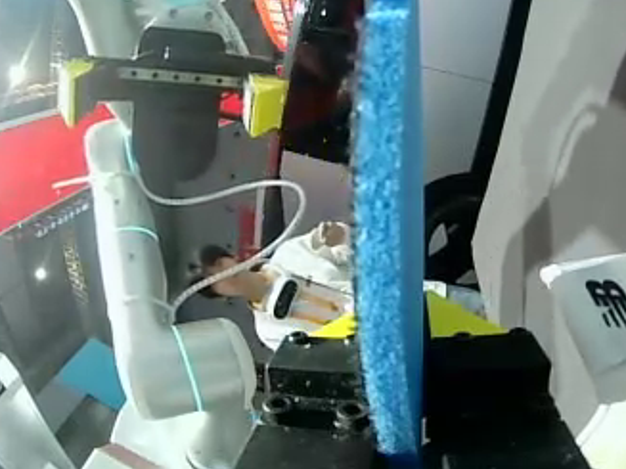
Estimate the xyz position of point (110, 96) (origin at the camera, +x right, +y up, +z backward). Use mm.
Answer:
(-139, 80, -234)

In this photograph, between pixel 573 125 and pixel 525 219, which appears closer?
pixel 573 125

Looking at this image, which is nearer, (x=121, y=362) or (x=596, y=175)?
(x=596, y=175)

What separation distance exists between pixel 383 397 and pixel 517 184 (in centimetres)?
73.3

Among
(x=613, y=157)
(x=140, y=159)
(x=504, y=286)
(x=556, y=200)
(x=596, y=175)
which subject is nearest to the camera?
(x=140, y=159)

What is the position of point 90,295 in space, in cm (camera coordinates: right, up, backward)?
(-312.6, -99.2, -504.7)

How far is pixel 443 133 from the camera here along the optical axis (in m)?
2.438

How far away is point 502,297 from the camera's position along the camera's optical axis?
659mm

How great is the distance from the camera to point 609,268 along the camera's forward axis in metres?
0.108

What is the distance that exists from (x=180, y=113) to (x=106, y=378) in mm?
2884

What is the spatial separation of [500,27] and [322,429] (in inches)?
103.63

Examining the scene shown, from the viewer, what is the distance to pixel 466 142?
7.958 ft

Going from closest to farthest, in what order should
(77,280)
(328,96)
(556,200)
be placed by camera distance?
(556,200) < (328,96) < (77,280)

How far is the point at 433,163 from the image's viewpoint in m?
2.539

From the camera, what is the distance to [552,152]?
0.525 metres

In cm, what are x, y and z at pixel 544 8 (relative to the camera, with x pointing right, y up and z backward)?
(43.5, 42.7, -59.6)

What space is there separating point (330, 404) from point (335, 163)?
2746 millimetres

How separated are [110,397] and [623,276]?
292.0 centimetres

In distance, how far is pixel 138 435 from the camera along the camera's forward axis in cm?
64.5

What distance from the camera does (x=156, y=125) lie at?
0.872ft

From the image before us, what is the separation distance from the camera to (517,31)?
2040 millimetres

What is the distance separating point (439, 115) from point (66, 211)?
469.9cm

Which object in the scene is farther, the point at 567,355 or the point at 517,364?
the point at 567,355
